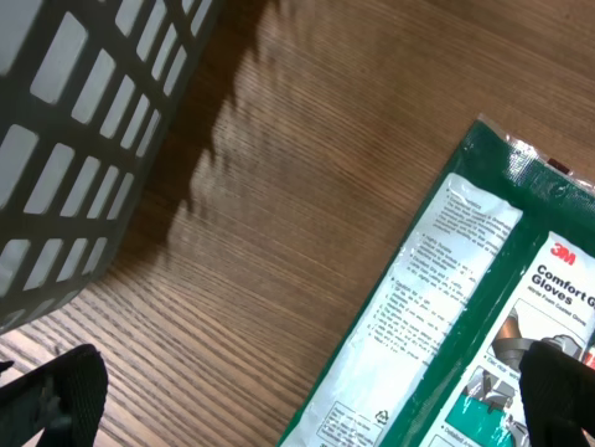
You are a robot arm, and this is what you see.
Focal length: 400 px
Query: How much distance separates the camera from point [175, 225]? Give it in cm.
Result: around 26.6cm
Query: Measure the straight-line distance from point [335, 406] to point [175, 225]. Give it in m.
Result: around 0.150m
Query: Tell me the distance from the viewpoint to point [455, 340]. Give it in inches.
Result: around 9.3in
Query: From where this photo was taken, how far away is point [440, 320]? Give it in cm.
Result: around 23.8cm
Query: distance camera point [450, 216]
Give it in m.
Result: around 0.249m
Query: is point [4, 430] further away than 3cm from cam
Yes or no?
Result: yes
